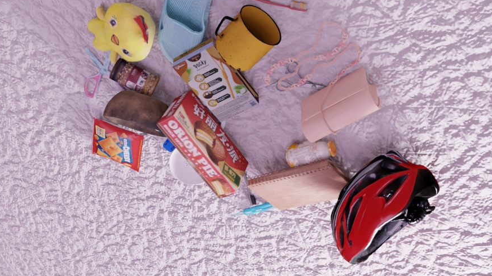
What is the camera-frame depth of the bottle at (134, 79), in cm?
121.1
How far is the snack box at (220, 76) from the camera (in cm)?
111.8
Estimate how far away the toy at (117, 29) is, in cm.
114.3
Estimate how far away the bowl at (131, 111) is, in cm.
122.0
